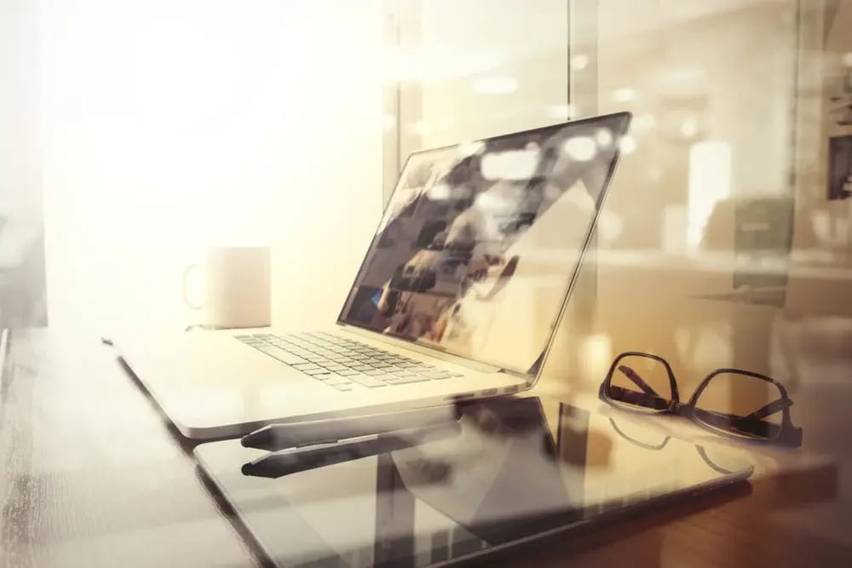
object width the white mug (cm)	8.5
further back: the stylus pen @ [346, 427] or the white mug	white mug
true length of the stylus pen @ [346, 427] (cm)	13.4
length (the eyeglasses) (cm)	14.9
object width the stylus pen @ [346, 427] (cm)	1.3
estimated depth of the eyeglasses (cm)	69.7
